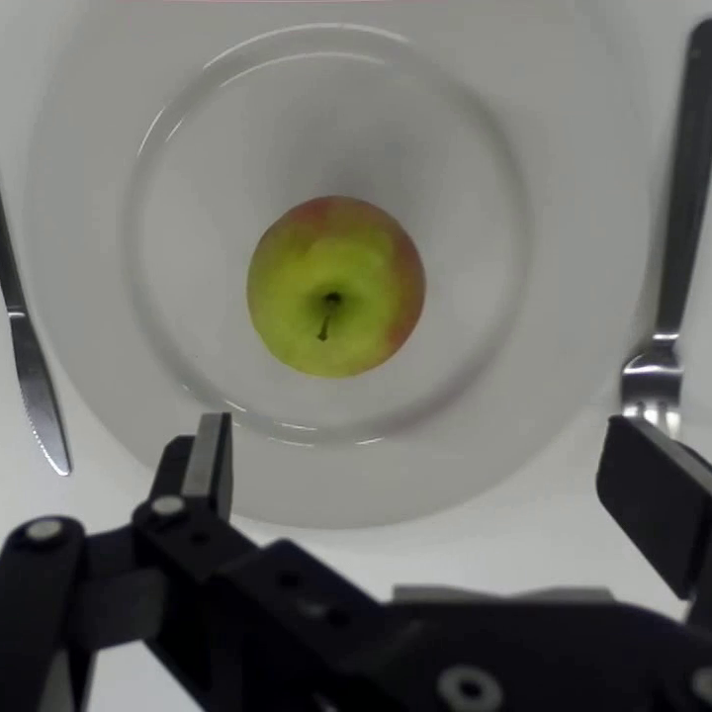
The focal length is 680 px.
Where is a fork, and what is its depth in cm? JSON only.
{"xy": [652, 374], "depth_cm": 29.6}
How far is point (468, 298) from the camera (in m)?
0.291
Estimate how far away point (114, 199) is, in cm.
29.3
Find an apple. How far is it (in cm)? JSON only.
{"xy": [335, 278], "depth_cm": 23.2}
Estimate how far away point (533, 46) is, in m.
0.248
